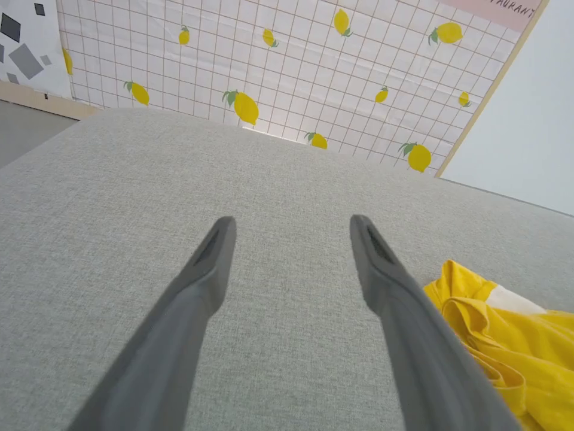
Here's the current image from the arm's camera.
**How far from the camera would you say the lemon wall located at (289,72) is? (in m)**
0.821 m.

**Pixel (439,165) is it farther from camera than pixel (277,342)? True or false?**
True.

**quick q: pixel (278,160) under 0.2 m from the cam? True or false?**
False.

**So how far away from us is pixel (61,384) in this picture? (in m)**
0.150 m.

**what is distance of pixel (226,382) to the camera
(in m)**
0.169 m.

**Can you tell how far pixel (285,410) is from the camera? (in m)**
0.166 m.

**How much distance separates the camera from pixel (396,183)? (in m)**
0.406 m.

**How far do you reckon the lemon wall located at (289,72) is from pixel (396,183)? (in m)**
0.573 m.

